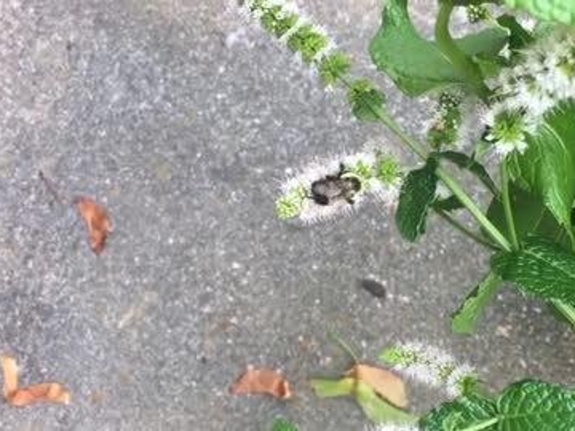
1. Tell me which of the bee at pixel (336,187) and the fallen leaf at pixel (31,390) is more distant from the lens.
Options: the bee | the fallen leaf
the fallen leaf
